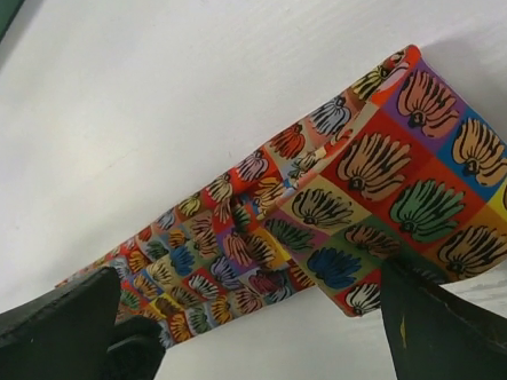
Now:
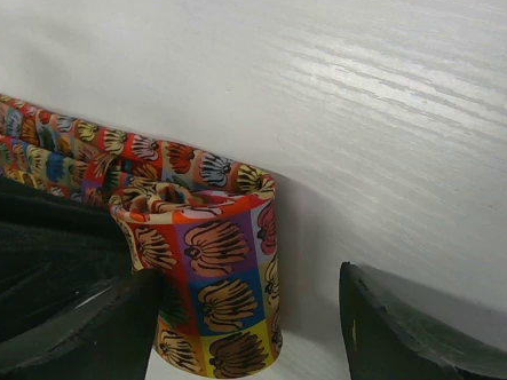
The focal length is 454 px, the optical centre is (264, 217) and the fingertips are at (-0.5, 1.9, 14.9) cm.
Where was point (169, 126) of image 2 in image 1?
[262, 130]
